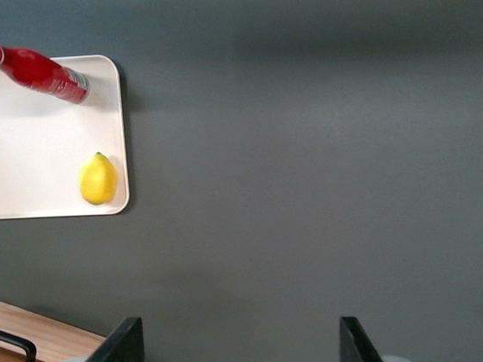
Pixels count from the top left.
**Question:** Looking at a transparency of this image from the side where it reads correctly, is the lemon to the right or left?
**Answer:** Left.

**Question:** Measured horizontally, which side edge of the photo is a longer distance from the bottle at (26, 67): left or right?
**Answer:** Right.

